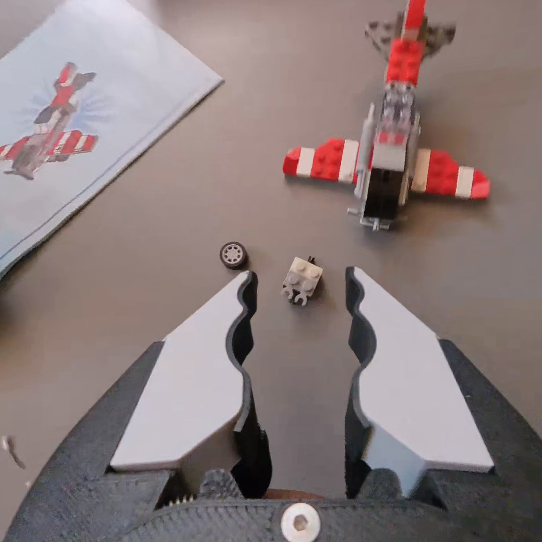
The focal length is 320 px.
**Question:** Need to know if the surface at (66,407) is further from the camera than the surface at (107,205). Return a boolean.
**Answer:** False

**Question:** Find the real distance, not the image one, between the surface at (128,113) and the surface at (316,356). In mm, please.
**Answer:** 193 mm or so.

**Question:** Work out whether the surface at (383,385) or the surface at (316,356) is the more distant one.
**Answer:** That would be the surface at (316,356).

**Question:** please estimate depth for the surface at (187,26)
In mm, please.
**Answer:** Depth: 243 mm.

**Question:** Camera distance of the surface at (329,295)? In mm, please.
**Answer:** 172 mm from the camera.

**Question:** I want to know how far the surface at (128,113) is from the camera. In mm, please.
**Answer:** 227 mm, roughly.

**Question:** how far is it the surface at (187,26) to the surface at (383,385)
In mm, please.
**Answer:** 266 mm or so.

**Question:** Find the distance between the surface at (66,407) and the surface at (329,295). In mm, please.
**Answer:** 152 mm or so.

